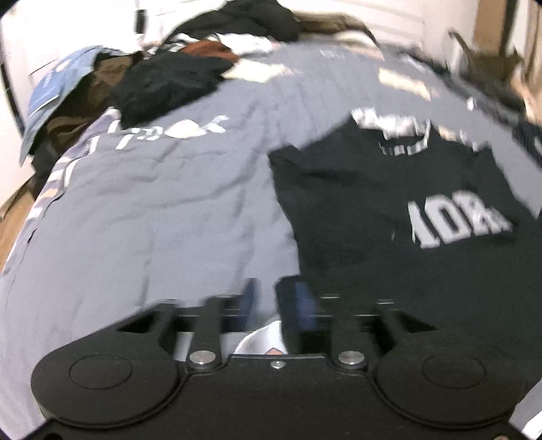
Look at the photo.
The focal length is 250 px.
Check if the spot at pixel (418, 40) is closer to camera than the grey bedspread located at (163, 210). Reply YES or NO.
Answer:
NO
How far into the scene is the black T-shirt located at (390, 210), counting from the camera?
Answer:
approximately 27.1 cm
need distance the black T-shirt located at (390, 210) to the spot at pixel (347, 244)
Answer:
approximately 7.8 cm
